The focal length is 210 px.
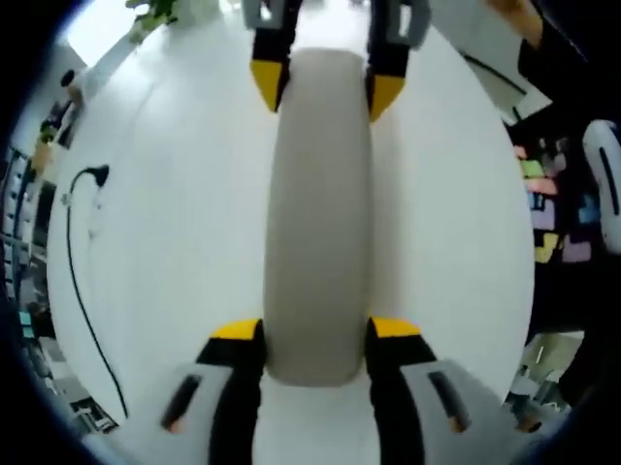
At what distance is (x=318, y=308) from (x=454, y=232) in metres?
0.133

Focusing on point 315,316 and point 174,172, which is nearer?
point 315,316

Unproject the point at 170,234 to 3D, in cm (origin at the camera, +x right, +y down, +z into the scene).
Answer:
(-13.7, 0.5, 15.4)

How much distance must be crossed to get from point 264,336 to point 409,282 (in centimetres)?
11.0

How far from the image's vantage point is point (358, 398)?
4.85 inches

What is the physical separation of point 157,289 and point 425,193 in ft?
0.855

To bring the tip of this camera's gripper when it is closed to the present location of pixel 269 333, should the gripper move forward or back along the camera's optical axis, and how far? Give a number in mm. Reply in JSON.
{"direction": "back", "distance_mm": 31}

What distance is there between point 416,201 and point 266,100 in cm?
13.9

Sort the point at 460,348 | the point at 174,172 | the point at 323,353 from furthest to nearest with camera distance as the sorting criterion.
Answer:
1. the point at 174,172
2. the point at 460,348
3. the point at 323,353

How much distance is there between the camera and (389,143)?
16.1cm

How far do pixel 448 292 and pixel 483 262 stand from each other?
50 mm

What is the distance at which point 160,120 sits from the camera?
18.4 centimetres

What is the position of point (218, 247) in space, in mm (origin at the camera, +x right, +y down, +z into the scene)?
(-79, 14, 149)

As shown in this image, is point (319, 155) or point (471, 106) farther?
point (471, 106)

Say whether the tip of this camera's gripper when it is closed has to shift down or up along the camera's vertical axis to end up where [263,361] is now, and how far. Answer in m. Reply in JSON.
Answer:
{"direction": "down", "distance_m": 0.022}

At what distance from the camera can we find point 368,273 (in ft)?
0.324

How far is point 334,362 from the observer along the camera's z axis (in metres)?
0.089

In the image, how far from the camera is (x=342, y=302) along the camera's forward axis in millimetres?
92

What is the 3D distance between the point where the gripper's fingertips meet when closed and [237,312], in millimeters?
63

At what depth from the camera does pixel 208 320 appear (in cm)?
13.9

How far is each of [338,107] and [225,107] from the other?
150 mm

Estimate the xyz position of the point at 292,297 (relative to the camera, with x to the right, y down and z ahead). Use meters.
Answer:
(-0.012, 0.032, 0.092)

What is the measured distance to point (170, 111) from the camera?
185 mm

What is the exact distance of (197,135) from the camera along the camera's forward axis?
0.565 feet

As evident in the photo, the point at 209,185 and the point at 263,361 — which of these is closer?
the point at 263,361

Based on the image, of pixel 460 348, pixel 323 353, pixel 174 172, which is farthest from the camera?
pixel 174 172

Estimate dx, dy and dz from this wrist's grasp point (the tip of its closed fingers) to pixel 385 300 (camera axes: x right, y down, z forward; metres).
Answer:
(0.053, 0.002, 0.014)
